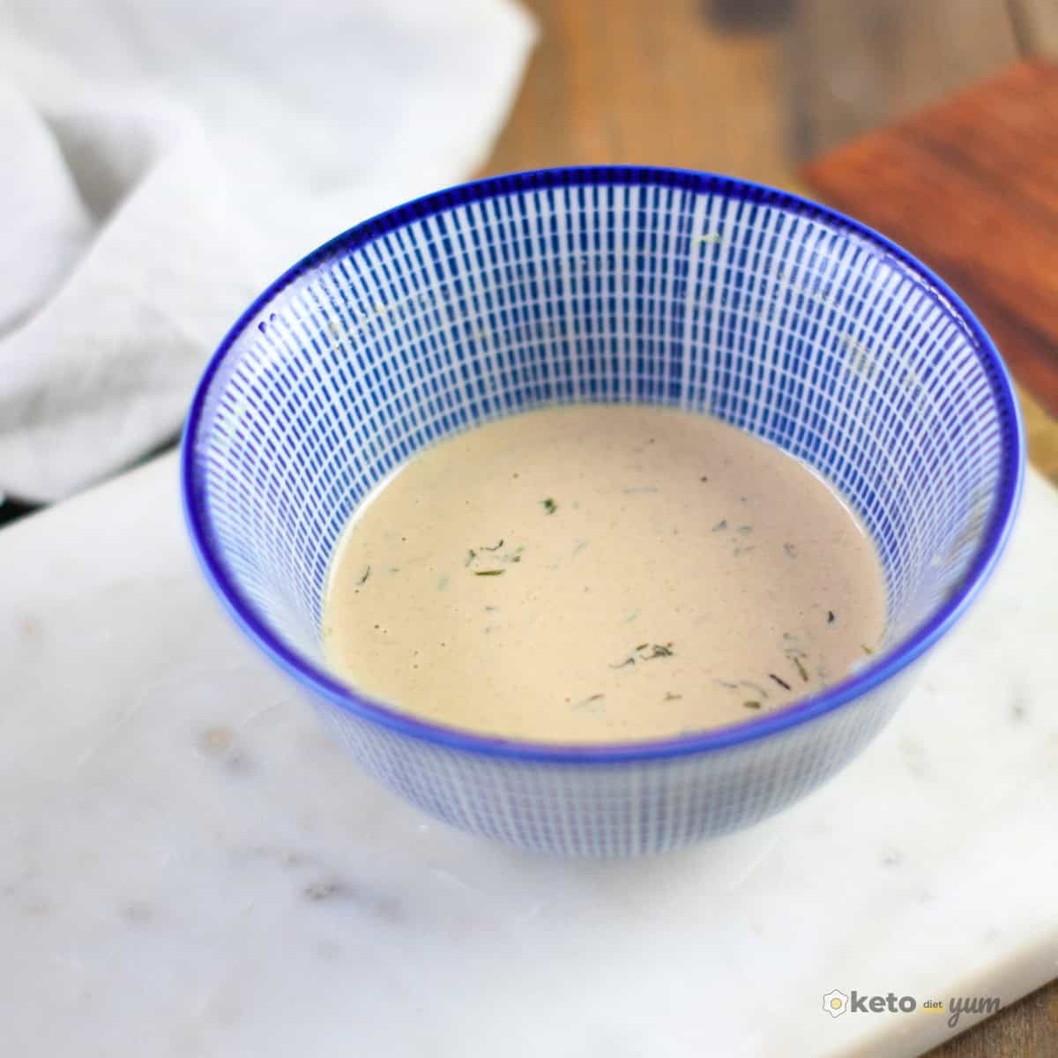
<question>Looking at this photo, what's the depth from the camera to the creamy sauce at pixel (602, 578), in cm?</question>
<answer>about 34.0 cm</answer>
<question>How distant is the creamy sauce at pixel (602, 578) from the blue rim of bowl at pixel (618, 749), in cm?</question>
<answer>about 7.5 cm</answer>
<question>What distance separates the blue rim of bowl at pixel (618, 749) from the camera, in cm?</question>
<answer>about 26.7 cm</answer>
